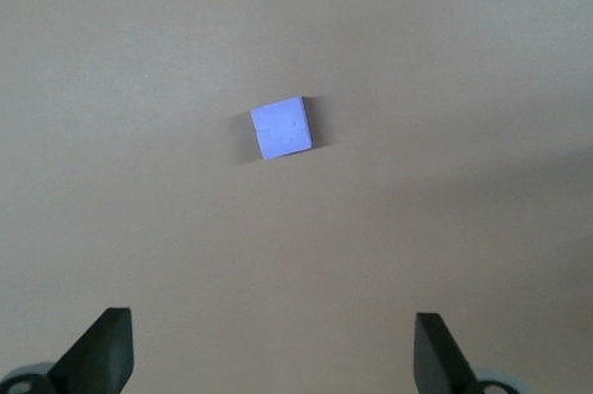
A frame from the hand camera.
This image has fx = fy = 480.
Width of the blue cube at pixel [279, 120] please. Approximately 0.059 m.
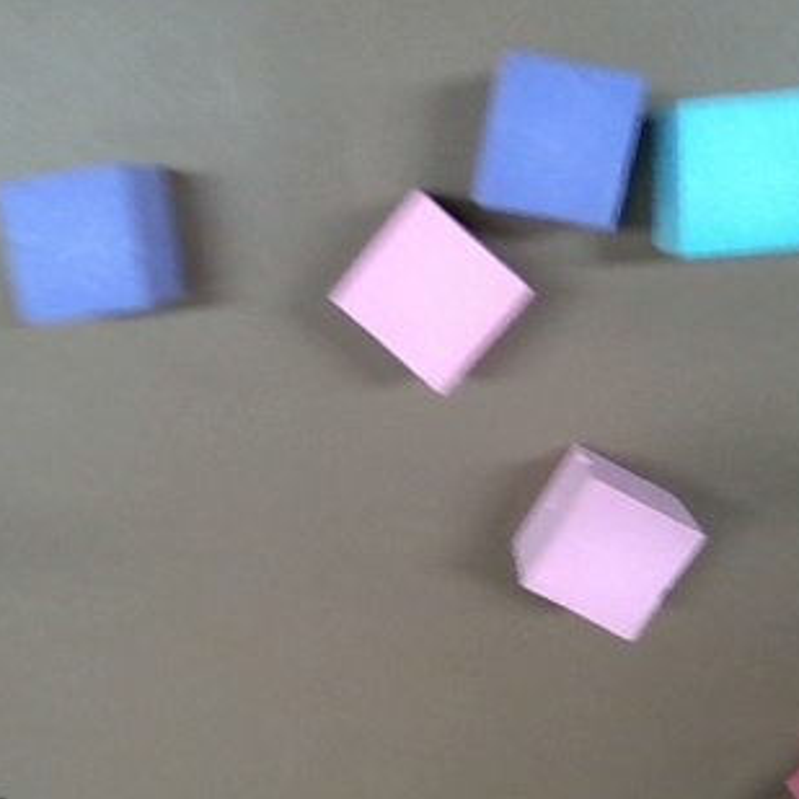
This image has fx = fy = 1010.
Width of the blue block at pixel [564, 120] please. Approximately 0.062 m.
